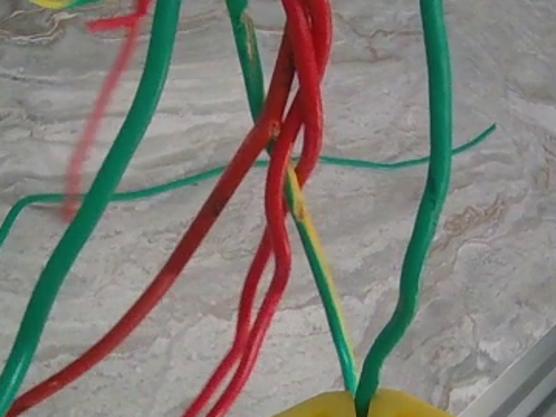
What depth would a depth sensor at the camera report for the spot at [112, 89]? Give it in centimeters. Round it.
28 centimetres.
Of the spot at [341, 304] and the spot at [468, 106], which one is farther from the camera?
The spot at [468, 106].
How far away from the viewer does the spot at [468, 227] sit? Give it in centimeters. Round it.
34 centimetres.
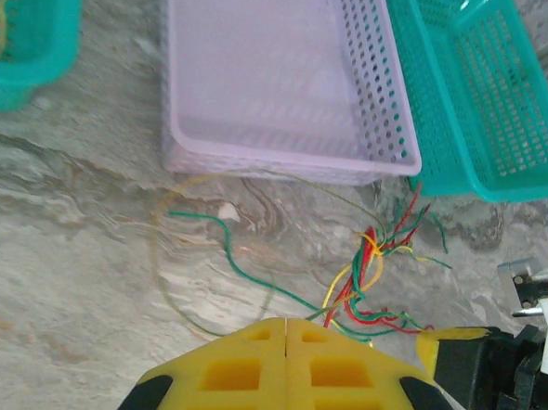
What depth would a depth sensor at the camera report for the spot at [223, 265]? Give it in centimeters. Round it.
33 centimetres.
Of the spot at [528, 180] and the spot at [110, 99], which one is farther from the camera?
The spot at [528, 180].
How far away from the viewer does the spot at [290, 74] sit? Give it in centimeters. Round it.
43 centimetres.
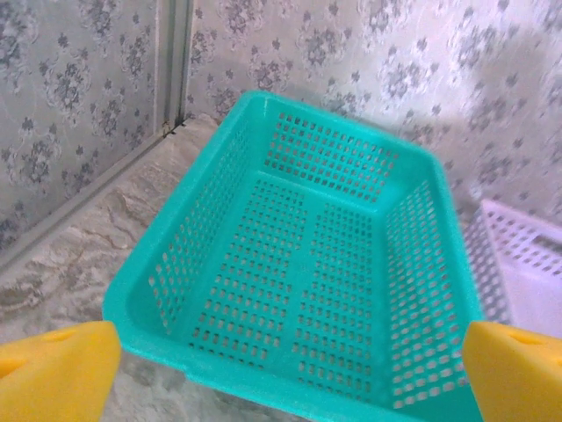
What depth would a depth sensor at the camera report for the spot at [96, 331]? Give it in centimeters. Round it.
8 centimetres.
Of the spot at [235, 354] and the spot at [350, 134], which one is farther from the camera?
The spot at [350, 134].
How far away from the viewer does the spot at [267, 389] sit? Give it in centimeters. Round it.
19 centimetres.
